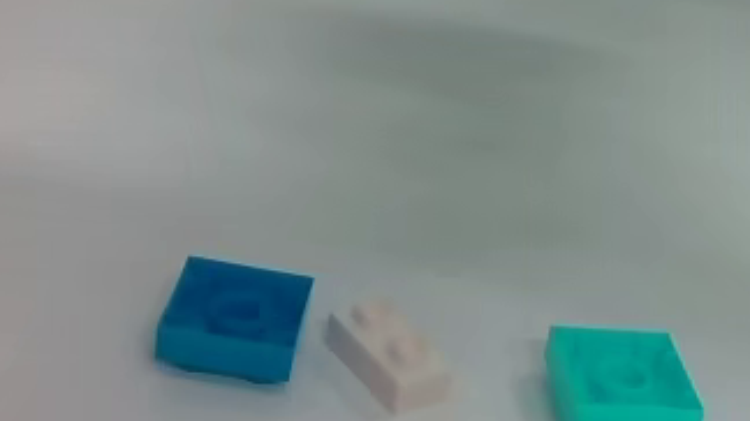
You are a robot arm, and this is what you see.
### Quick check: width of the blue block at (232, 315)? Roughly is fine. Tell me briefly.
The blue block at (232, 315): about 3 cm.

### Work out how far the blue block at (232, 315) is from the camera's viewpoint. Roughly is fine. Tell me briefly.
Estimated at 33 cm.

